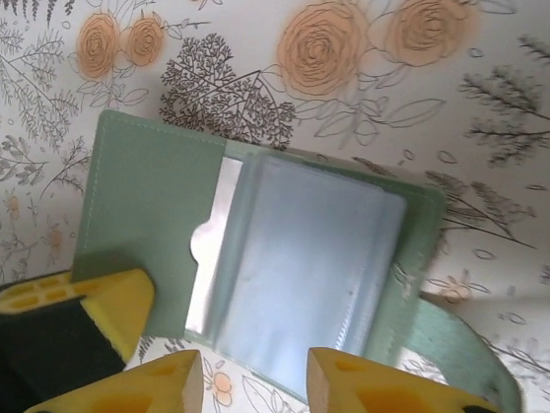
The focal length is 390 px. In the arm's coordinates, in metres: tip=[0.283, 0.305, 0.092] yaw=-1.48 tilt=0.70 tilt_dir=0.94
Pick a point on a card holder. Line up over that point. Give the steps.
Card holder: at (316, 249)
Going straight down, the gripper lands at: (348, 307)
Gap right in the picture ≈ -0.013 m
Gap up in the picture ≈ 0.022 m
Picture right, in the arm's axes = (cos(yaw), sin(yaw)) = (cos(-1.48), sin(-1.48)) = (0.091, -0.996)
Picture up, in the arm's axes = (-sin(yaw), cos(yaw)) = (0.996, 0.091)
Move = gap right × picture right + gap up × picture up = -0.013 × (0.091, -0.996) + 0.022 × (0.996, 0.091) = (0.021, 0.015) m
Target = tip + move = (0.283, 0.305) + (0.021, 0.015) = (0.304, 0.320) m
Distance to move = √(0.021² + 0.015²) = 0.026 m
Lined up before the move (within 0.02 m)? 0.026 ≥ 0.02, so no
